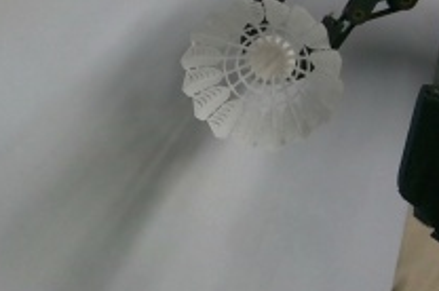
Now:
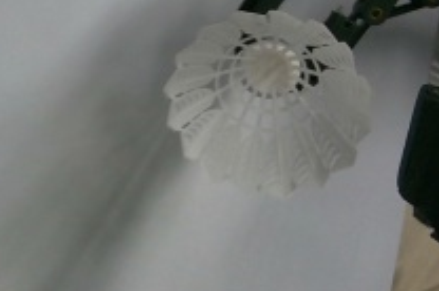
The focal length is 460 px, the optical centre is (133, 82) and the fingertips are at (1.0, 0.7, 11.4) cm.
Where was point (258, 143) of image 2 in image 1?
[257, 114]
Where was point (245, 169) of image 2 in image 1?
[245, 132]
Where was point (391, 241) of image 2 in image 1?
[392, 243]
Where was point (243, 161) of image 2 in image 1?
[244, 126]
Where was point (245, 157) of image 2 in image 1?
[246, 123]
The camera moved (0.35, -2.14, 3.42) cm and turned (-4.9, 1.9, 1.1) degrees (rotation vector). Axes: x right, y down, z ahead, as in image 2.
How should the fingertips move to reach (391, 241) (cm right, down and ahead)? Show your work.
In image 1: (392, 243)
Lens distortion: small
Without the rotation = (392, 243) rotated by (4.9, -1.9, -1.1) degrees = (369, 193)
Disparity in y = 193 - 241 = -48 px
Pixels from centre = 193 - 82 = 111 px
Depth = (focal length · move down - pixels from centre · move ahead) / disparity = (460 · (-2.14) - 111 · 3.42) / (-48) = (-984.4 - 379.62) / (-48) = -1364.02 / (-48) = 28.4 cm
Right of the camera ≈ 16.2 cm
Down from the camera ≈ 9.9 cm
From the fingertips = (right, down, depth) - fingertips = (16.2, 9.9, 28.4) - (1.0, 0.7, 11.4) = (15.2, 9.2, 17.0) cm
Between the fingers? no
